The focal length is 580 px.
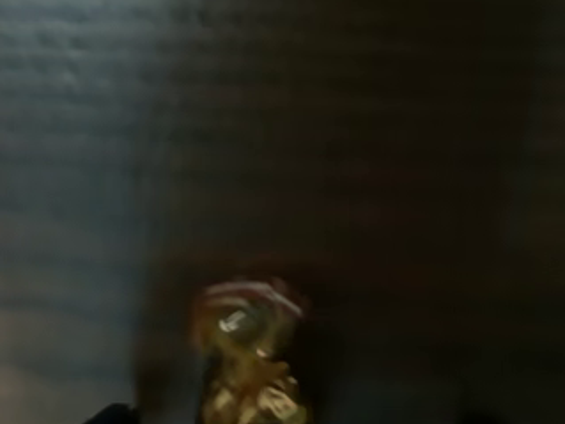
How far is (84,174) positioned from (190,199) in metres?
0.015

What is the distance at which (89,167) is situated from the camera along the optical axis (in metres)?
0.083

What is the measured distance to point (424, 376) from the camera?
9.4 cm

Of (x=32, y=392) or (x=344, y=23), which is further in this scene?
(x=32, y=392)

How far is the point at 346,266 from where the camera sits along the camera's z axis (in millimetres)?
87

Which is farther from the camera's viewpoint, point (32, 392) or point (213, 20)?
point (32, 392)

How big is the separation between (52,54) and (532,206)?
0.070m

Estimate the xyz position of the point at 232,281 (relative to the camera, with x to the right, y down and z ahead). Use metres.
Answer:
(-0.008, 0.011, 0.089)

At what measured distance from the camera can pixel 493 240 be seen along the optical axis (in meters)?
0.085

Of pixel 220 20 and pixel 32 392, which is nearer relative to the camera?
pixel 220 20

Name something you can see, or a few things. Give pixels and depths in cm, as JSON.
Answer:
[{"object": "gold-wrapped candy", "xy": [257, 423], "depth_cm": 8.1}]

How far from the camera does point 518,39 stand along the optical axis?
0.075 meters

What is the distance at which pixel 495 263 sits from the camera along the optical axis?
86 mm

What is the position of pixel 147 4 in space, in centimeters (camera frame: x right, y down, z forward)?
(-1.7, -2.6, 7.5)

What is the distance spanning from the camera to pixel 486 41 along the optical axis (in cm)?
7.5

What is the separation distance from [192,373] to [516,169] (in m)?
0.060

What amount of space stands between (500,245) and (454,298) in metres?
0.011

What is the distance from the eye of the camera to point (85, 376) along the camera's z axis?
0.096m
